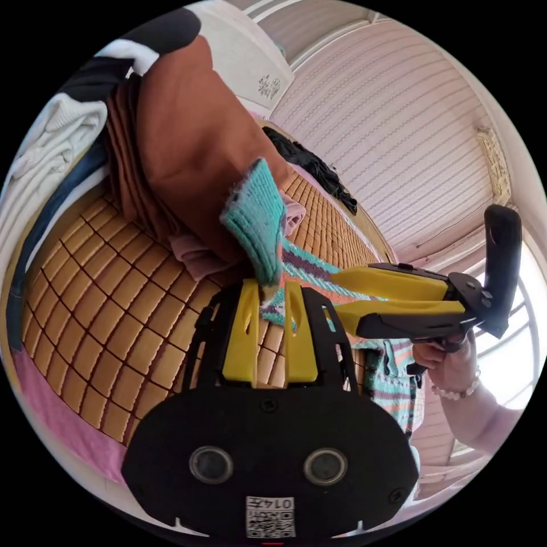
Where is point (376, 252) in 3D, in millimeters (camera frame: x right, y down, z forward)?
(784, -204, 1085)

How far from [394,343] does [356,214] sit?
1127 mm

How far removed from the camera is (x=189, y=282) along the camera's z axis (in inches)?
7.71

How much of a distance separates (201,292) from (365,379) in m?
0.433

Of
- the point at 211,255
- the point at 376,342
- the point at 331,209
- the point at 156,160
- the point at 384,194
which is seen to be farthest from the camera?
the point at 384,194

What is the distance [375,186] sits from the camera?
1.609 m

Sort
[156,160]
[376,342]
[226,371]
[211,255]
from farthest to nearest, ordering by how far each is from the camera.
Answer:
1. [376,342]
2. [211,255]
3. [156,160]
4. [226,371]

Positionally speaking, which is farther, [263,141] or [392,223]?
[392,223]

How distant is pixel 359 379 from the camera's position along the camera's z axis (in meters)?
0.322

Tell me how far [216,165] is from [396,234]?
8.812 feet

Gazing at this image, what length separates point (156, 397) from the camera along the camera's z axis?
0.375 ft

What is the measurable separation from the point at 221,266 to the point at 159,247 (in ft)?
0.309

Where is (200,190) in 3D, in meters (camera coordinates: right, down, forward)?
(-0.085, -0.101, 0.155)

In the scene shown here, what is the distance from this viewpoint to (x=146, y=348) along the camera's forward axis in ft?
0.435

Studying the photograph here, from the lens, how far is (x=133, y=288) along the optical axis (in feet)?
0.484

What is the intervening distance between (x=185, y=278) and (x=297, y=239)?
292 mm

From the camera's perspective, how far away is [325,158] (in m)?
1.562

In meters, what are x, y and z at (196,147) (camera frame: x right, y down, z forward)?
(-0.100, -0.166, 0.148)

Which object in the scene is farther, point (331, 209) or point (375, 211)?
point (375, 211)

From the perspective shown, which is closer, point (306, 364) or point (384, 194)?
point (306, 364)

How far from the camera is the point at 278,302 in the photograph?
245mm

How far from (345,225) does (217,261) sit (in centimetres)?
79.5

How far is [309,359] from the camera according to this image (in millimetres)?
68
